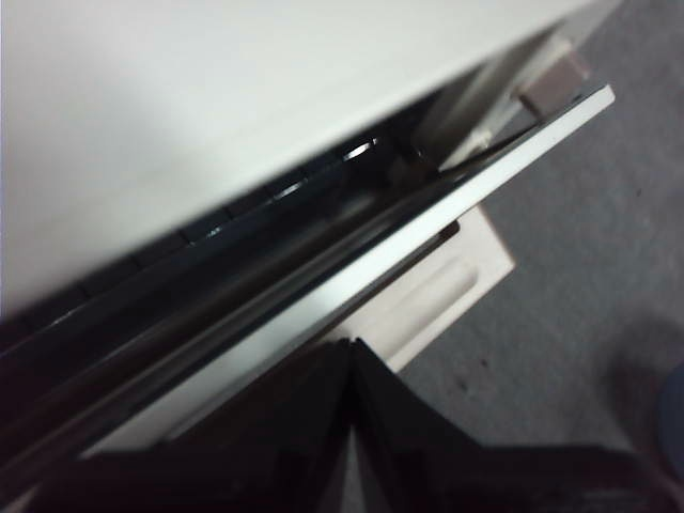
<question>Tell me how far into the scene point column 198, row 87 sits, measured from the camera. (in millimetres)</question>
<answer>129 millimetres.</answer>
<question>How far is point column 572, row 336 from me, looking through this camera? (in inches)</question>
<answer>14.7 inches.</answer>
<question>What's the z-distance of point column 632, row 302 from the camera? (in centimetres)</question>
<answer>40.0 centimetres.</answer>
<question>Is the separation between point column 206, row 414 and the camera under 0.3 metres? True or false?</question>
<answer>True.</answer>
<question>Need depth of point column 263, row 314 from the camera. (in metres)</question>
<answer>0.126 metres.</answer>
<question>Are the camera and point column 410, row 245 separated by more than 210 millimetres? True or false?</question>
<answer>False.</answer>
